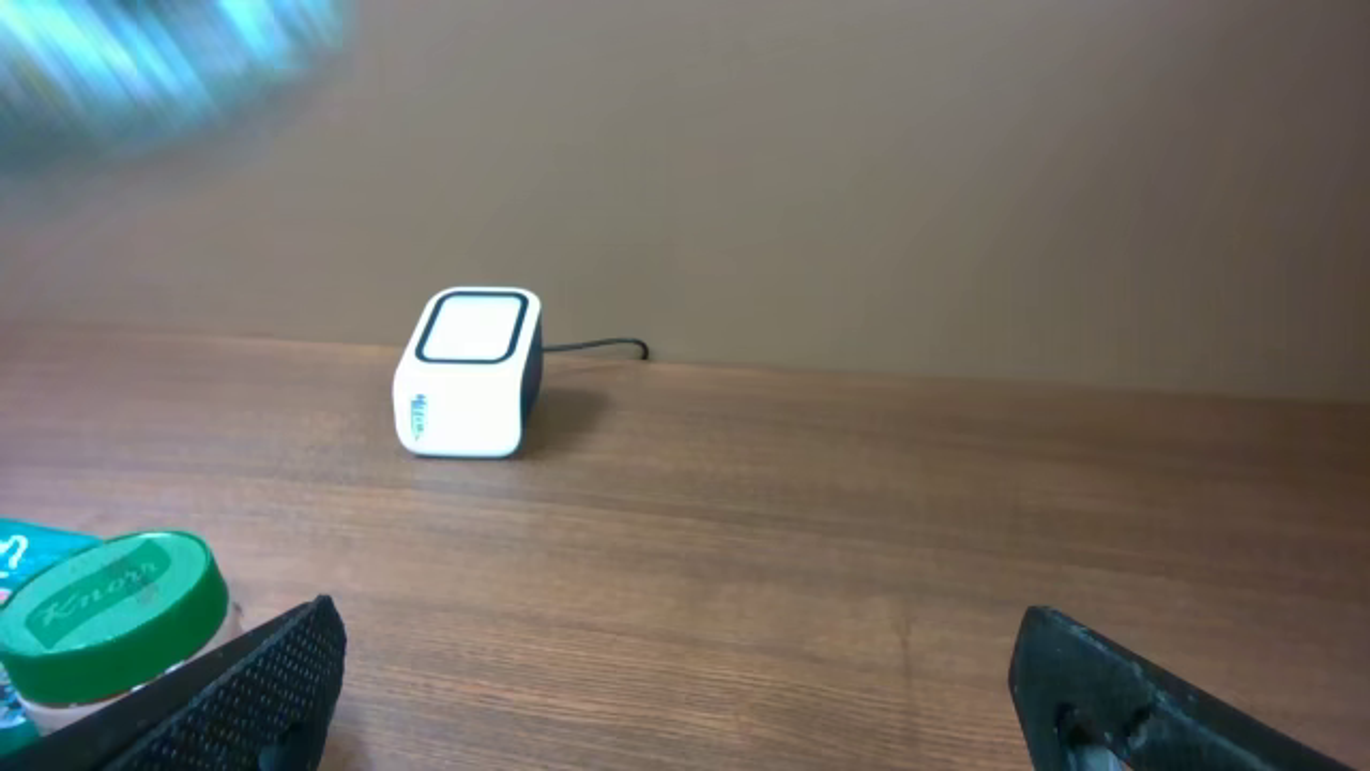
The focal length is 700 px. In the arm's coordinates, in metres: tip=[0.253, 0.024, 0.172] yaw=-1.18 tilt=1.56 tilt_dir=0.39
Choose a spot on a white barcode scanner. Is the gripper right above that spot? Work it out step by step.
White barcode scanner: pixel (467, 373)
Where the gripper would land: below the picture
Error right in the picture ≈ -0.145 m
Error up in the picture ≈ 0.364 m
Picture right, in the arm's axes = (cos(yaw), sin(yaw)) = (cos(-1.18), sin(-1.18)) = (0.381, -0.925)
Picture up, in the arm's axes = (-sin(yaw), cos(yaw)) = (0.925, 0.381)
Move = error right × picture right + error up × picture up = -0.145 × (0.381, -0.925) + 0.364 × (0.925, 0.381) = (0.281, 0.273) m
Goal = tip + move = (0.253, 0.024) + (0.281, 0.273) = (0.534, 0.297) m
Length of the move = √(0.281² + 0.273²) = 0.392 m
Lined up (within 0.02 m)? 0.392 ≥ 0.02, so no
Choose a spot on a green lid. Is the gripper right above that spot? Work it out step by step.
Green lid: pixel (116, 613)
Where the gripper would land: below the picture
Error right in the picture ≈ -0.196 m
Error up in the picture ≈ 0.111 m
Picture right, in the arm's axes = (cos(yaw), sin(yaw)) = (cos(-1.18), sin(-1.18)) = (0.381, -0.925)
Picture up, in the arm's axes = (-sin(yaw), cos(yaw)) = (0.925, 0.381)
Move = error right × picture right + error up × picture up = -0.196 × (0.381, -0.925) + 0.111 × (0.925, 0.381) = (0.028, 0.224) m
Goal = tip + move = (0.253, 0.024) + (0.028, 0.224) = (0.281, 0.248) m
Length of the move = √(0.028² + 0.224²) = 0.226 m
Lined up (within 0.02 m)? 0.226 ≥ 0.02, so no
